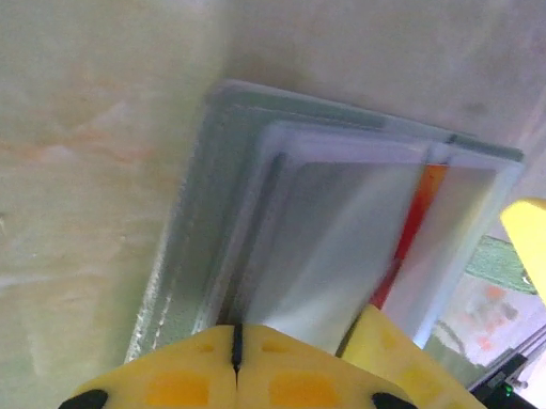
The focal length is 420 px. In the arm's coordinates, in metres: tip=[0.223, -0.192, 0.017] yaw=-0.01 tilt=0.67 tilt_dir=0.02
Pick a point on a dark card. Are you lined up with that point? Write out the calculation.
Dark card: pixel (318, 245)
Going straight down, the gripper lands at: (228, 312)
Error right in the image ~ 0.030 m
Error up in the image ~ 0.006 m
Image right, in the arm's axes = (cos(yaw), sin(yaw)) = (cos(-0.01), sin(-0.01)) = (1.000, -0.010)
Image up, in the arm's axes = (-sin(yaw), cos(yaw)) = (0.010, 1.000)
Move = error right * image right + error up * image up = 0.030 * (1.000, -0.010) + 0.006 * (0.010, 1.000) = (0.030, 0.006) m
Goal = tip + move = (0.223, -0.192) + (0.030, 0.006) = (0.253, -0.186) m
Length of the move = sqrt(0.030**2 + 0.006**2) = 0.031 m
Lined up (within 0.02 m)? 0.031 >= 0.02, so no
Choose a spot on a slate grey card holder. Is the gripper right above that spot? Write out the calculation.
Slate grey card holder: pixel (196, 213)
Going straight down, the gripper lands at: (228, 312)
Error right in the image ~ -0.005 m
Error up in the image ~ 0.027 m
Image right, in the arm's axes = (cos(yaw), sin(yaw)) = (cos(-0.01), sin(-0.01)) = (1.000, -0.010)
Image up, in the arm's axes = (-sin(yaw), cos(yaw)) = (0.010, 1.000)
Move = error right * image right + error up * image up = -0.005 * (1.000, -0.010) + 0.027 * (0.010, 1.000) = (-0.005, 0.027) m
Goal = tip + move = (0.223, -0.192) + (-0.005, 0.027) = (0.218, -0.165) m
Length of the move = sqrt((-0.005)**2 + 0.027**2) = 0.027 m
Lined up (within 0.02 m)? 0.027 >= 0.02, so no
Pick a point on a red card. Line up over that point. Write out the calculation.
Red card: pixel (412, 229)
Going straight down, the gripper lands at: (228, 312)
Error right in the image ~ 0.080 m
Error up in the image ~ -0.009 m, after correcting for the viewing angle (in raw pixels, the point is above the landing spot)
Image right, in the arm's axes = (cos(yaw), sin(yaw)) = (cos(-0.01), sin(-0.01)) = (1.000, -0.010)
Image up, in the arm's axes = (-sin(yaw), cos(yaw)) = (0.010, 1.000)
Move = error right * image right + error up * image up = 0.080 * (1.000, -0.010) + (-0.009) * (0.010, 1.000) = (0.080, -0.010) m
Goal = tip + move = (0.223, -0.192) + (0.080, -0.010) = (0.303, -0.202) m
Length of the move = sqrt(0.080**2 + (-0.010)**2) = 0.081 m
Lined up already (within 0.02 m)? 0.081 >= 0.02, so no
